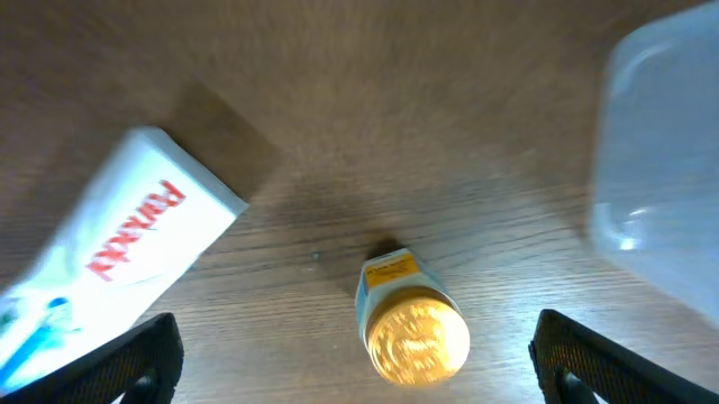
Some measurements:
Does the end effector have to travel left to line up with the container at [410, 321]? no
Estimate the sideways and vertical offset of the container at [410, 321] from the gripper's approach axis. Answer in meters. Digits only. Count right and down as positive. [0.019, 0.028]
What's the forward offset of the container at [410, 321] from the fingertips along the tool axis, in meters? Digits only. 0.032
